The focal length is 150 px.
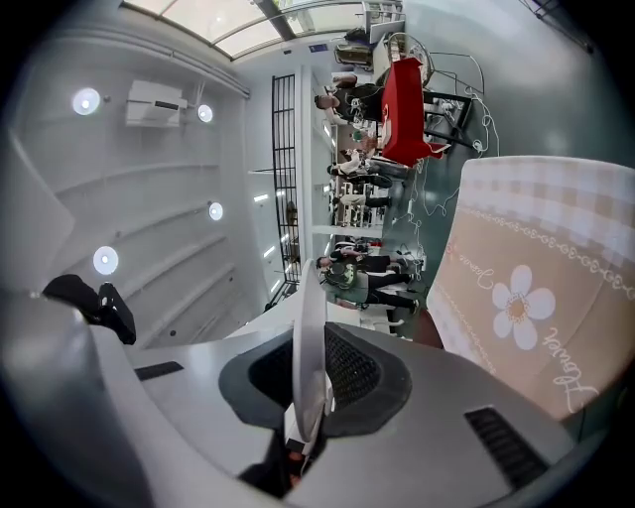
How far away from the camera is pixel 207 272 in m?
4.990

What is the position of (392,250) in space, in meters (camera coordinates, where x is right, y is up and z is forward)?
(1.785, -0.041, 3.412)

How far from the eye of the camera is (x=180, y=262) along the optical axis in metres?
3.937

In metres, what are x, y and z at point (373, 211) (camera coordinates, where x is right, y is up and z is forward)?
(1.881, 1.282, 4.898)

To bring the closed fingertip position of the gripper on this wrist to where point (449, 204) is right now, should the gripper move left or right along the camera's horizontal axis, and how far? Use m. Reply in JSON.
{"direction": "right", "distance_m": 1.405}

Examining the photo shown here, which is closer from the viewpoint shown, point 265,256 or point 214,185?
point 214,185

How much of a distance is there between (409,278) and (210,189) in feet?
21.415

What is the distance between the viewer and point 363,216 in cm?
489.6

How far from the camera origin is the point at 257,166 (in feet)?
16.415

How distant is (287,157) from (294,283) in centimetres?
482.5

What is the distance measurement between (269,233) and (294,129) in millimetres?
4435

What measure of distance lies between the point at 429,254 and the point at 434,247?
0.474ft

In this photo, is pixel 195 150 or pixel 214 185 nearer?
pixel 195 150

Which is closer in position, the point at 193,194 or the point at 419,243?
the point at 419,243

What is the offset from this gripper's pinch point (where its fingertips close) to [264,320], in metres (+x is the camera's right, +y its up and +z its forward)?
(-1.089, -1.394, 2.607)

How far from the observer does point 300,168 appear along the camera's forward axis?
429.8cm

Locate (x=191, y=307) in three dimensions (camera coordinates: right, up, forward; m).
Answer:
(-4.633, -2.126, 4.250)

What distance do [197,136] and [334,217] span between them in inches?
218.17

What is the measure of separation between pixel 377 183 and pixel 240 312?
763.4cm

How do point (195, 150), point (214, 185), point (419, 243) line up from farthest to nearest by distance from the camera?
point (214, 185)
point (195, 150)
point (419, 243)

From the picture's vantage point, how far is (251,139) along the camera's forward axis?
4442 mm

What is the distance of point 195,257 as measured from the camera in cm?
450.2

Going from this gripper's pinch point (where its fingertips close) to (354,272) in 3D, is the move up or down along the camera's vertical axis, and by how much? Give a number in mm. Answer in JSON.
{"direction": "down", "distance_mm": 271}

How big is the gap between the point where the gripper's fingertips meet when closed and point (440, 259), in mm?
1913

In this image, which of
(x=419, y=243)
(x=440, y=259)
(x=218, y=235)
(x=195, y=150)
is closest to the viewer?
(x=440, y=259)

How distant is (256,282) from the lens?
22.420 ft

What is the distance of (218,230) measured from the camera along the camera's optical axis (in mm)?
5307
